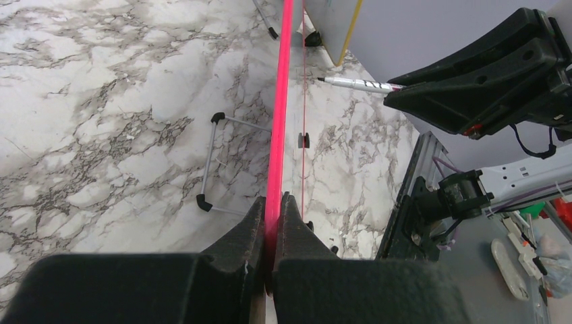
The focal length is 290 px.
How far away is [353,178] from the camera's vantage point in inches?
22.82

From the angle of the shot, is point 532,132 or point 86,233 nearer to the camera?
point 86,233

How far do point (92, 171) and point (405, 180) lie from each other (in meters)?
0.62

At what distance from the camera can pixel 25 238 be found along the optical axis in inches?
10.36

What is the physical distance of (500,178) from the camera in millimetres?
529

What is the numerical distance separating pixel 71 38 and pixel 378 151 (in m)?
0.59

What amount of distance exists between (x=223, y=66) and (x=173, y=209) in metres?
0.27

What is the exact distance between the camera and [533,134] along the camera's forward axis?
0.74m

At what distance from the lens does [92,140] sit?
12.97 inches

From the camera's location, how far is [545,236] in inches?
85.89

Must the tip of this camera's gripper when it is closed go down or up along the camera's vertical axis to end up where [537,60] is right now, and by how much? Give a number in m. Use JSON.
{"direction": "up", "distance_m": 0.094}

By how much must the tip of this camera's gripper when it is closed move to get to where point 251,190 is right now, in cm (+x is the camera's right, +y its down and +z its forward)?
(-4.7, 1.7, 27.6)

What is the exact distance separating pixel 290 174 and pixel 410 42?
0.54 meters

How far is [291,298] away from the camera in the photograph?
3.1 cm

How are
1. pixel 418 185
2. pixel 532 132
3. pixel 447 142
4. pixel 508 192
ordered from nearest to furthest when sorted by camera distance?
pixel 508 192, pixel 418 185, pixel 532 132, pixel 447 142

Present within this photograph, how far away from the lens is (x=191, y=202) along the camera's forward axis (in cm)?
36.5

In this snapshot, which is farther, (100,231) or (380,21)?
(380,21)

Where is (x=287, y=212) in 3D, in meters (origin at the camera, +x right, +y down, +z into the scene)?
(0.000, 0.019, 0.120)

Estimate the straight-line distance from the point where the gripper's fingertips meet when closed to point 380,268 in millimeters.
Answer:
117

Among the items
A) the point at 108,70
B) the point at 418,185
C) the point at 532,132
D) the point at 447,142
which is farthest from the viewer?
the point at 447,142

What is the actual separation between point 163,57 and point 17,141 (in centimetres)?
21.7

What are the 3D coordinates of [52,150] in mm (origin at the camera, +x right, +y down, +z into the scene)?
(-248, -15, 303)

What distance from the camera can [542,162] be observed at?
0.50m

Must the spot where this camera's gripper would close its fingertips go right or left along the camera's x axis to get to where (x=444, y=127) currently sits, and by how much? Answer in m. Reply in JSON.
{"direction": "right", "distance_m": 0.164}

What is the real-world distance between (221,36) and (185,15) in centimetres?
6.8

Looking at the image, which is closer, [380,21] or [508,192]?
[508,192]

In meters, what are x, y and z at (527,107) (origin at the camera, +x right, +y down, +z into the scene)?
(0.200, -0.048, 0.241)
